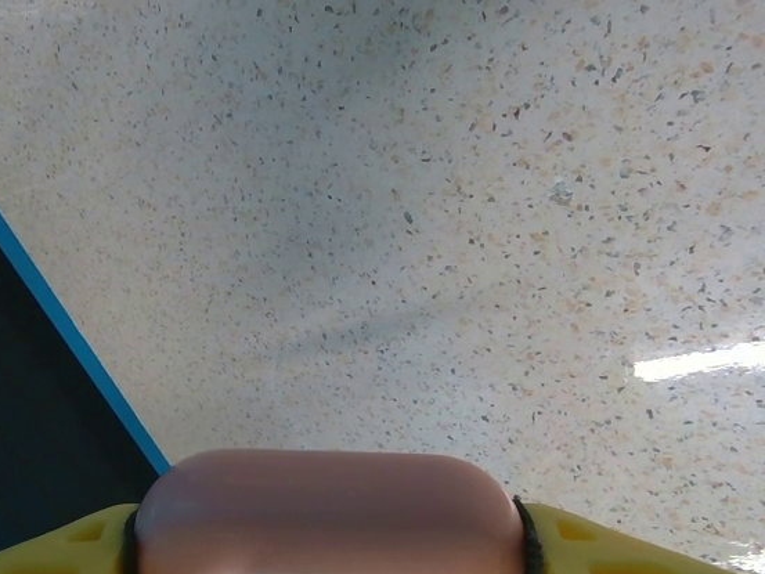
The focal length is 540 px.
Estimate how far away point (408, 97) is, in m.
0.206
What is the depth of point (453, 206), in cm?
21.8
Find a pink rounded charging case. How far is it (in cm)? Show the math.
Position in the image: (281, 556)
Edges: (139, 557), (522, 557)
Size in pixels = 522 - 139 = 383 px
Real size ~ 5.3 cm
Distance = focal length * real size / size in pixels = 540 * 5.3 / 383 = 7.5 cm
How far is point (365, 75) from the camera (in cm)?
21.2
